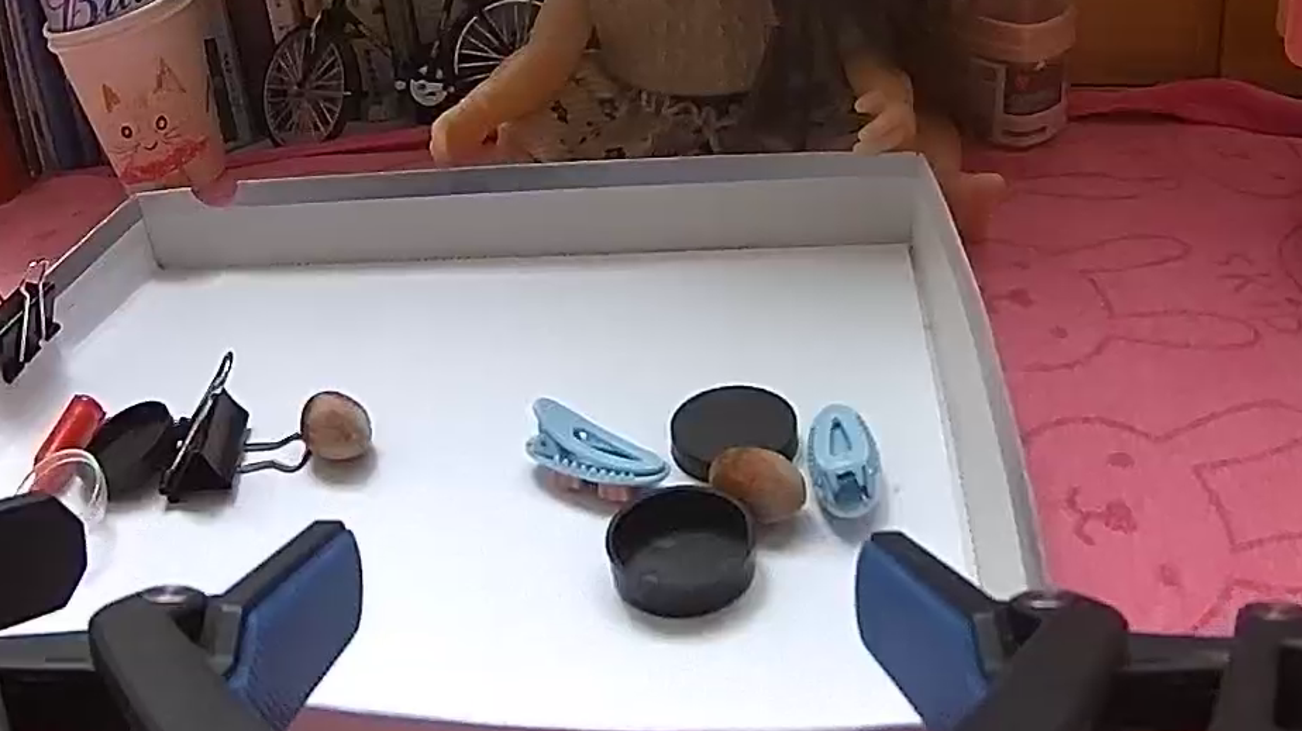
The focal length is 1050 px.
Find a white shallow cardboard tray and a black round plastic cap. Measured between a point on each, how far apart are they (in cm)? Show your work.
White shallow cardboard tray: pixel (968, 365), depth ~ 25.6 cm
Black round plastic cap: pixel (682, 550), depth ~ 23.5 cm
Offset in the image plane ~ 8.4 cm
Depth offset = 25.6 - 23.5 = 2.1 cm
Straight-line distance = sqrt(offset in the image plane**2 + depth offset**2) = sqrt(8.4**2 + 2.1**2) = 8.7 cm
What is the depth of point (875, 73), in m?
0.37
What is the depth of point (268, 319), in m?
0.35
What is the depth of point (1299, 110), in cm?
39.8
